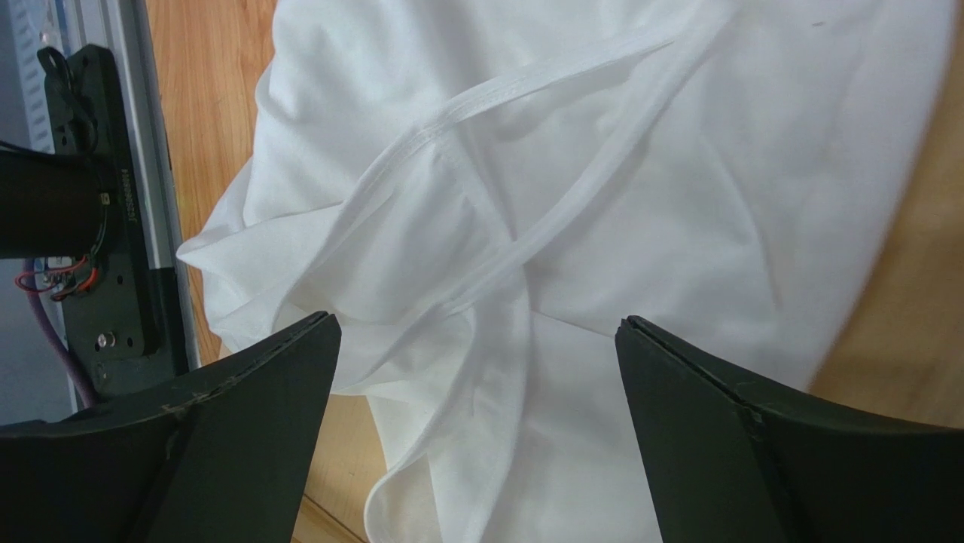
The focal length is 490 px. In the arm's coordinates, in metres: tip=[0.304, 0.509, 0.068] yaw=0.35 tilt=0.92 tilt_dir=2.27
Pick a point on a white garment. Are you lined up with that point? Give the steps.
White garment: pixel (540, 168)
Going straight down, the gripper lands at: (494, 318)
Offset right in the picture ≈ 0.014 m
Offset up in the picture ≈ 0.050 m
Picture right, in the arm's axes = (cos(yaw), sin(yaw)) = (cos(0.35), sin(0.35)) = (0.939, 0.343)
Picture up, in the arm's axes = (-sin(yaw), cos(yaw)) = (-0.343, 0.939)
Move = offset right × picture right + offset up × picture up = 0.014 × (0.939, 0.343) + 0.050 × (-0.343, 0.939) = (-0.004, 0.052) m
New position = tip + move = (0.304, 0.509) + (-0.004, 0.052) = (0.300, 0.561) m
Length of the move = √((-0.004)² + 0.052²) = 0.052 m
Lined up (within 0.02 m)? 0.052 ≥ 0.02, so no
